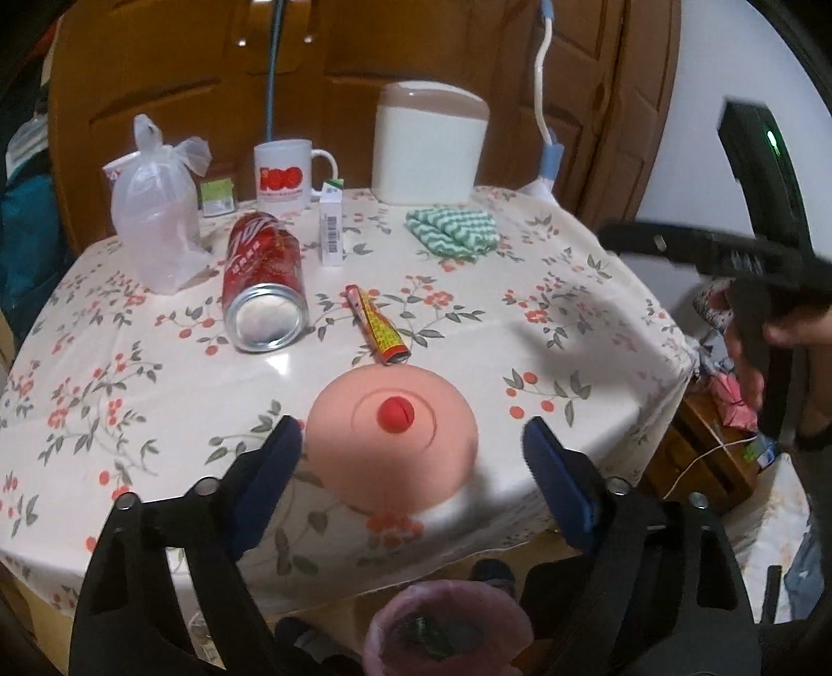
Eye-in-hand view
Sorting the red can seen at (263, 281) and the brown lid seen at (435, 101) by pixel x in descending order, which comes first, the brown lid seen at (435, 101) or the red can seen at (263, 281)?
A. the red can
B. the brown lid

B

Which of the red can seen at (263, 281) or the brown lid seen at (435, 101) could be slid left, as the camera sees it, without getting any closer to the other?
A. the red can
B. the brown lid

A

